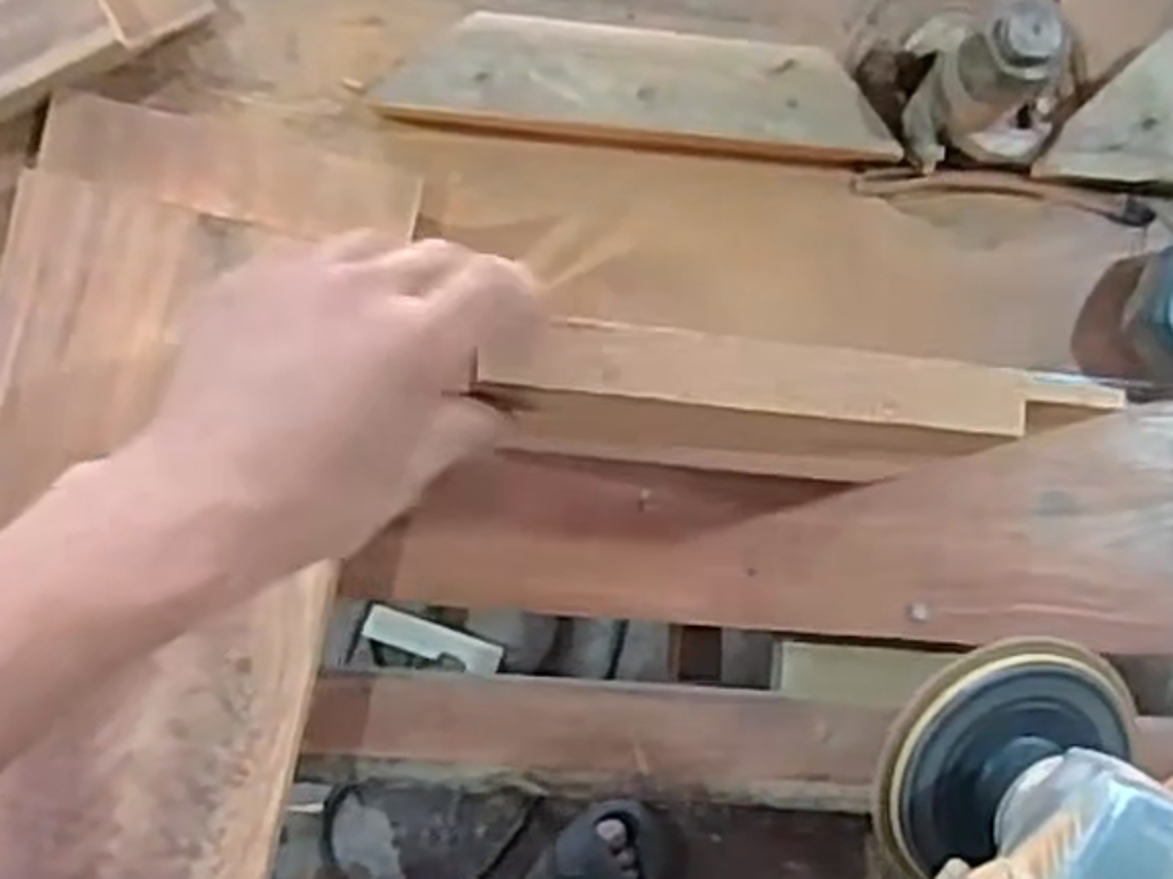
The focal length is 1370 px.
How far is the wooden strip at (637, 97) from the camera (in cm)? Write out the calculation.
Edges: (376, 90), (899, 147)
Real size ~ 23.0 cm
Size in the image = sqrt((899 - 376)**2 + (147 - 90)**2) = 526 px
Distance = focal length * real size / size in the image = 1370 * 23.0 / 526 = 59.9 cm
